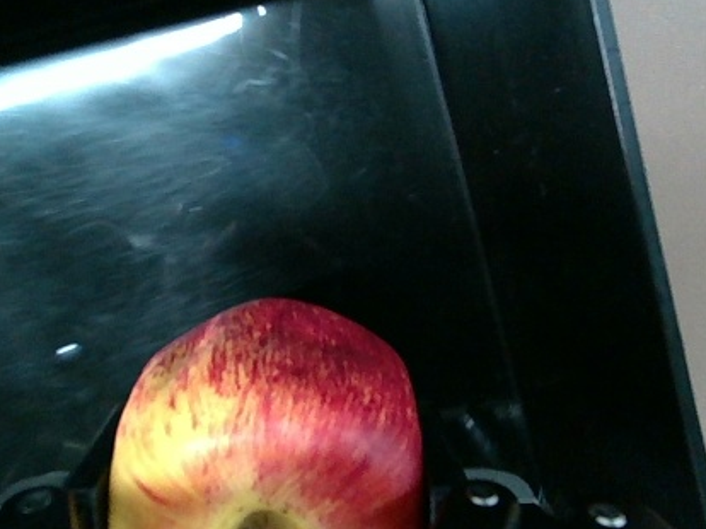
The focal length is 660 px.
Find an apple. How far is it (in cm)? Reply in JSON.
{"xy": [270, 449], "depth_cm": 12.0}
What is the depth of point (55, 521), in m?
0.11
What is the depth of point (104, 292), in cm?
22.8
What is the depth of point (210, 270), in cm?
23.1
